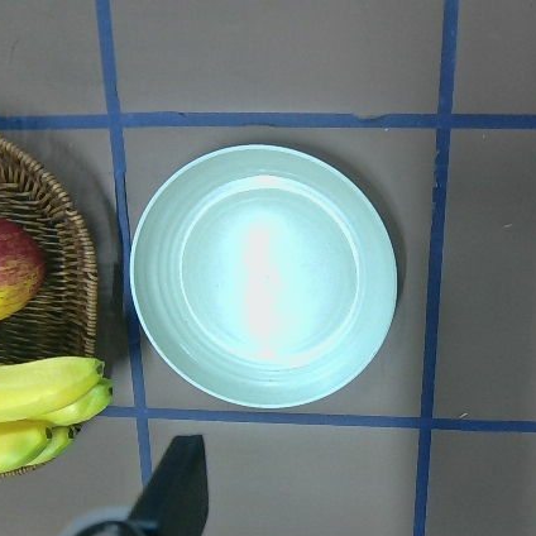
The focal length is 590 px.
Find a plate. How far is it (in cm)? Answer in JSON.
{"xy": [263, 271], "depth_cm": 45.0}
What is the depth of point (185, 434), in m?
0.503
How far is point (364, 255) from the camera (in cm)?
43.5
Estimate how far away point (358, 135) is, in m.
0.425
